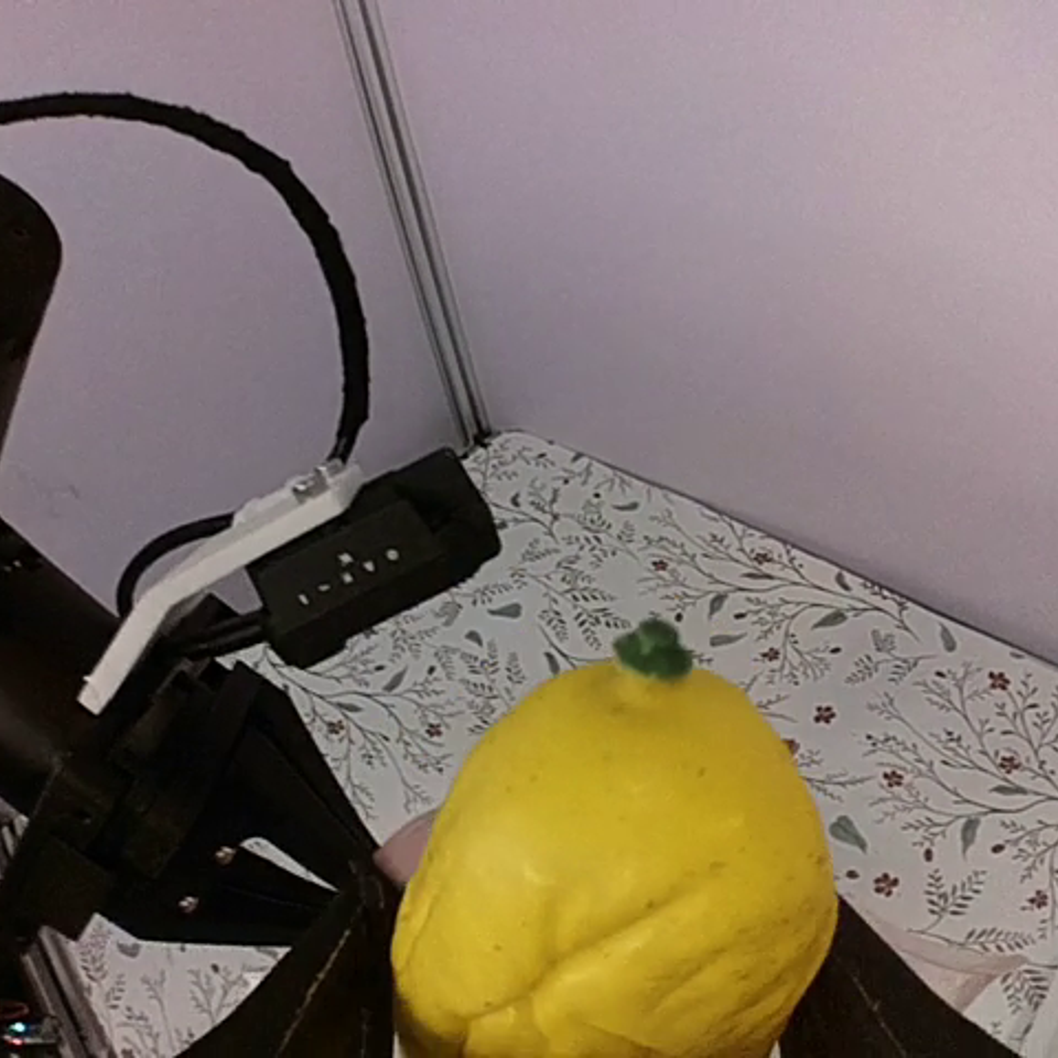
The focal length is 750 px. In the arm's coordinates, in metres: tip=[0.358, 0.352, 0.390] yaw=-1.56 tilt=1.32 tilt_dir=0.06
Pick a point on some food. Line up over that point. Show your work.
Food: at (620, 893)
Spot straight below the gripper: (581, 908)
Error right in the picture ~ 0.009 m
Error up in the picture ~ -0.011 m
Picture right, in the arm's axes = (cos(yaw), sin(yaw)) = (cos(-1.56), sin(-1.56)) = (0.011, -1.000)
Picture up, in the arm's axes = (-sin(yaw), cos(yaw)) = (1.000, 0.011)
Move = error right * picture right + error up * picture up = 0.009 * (0.011, -1.000) + (-0.011) * (1.000, 0.011) = (-0.011, -0.009) m
Target = tip + move = (0.358, 0.352) + (-0.011, -0.009) = (0.347, 0.343) m
Distance to move = sqrt((-0.011)**2 + (-0.009)**2) = 0.014 m
Already lined up (within 0.02 m)? 0.014 < 0.02, so yes
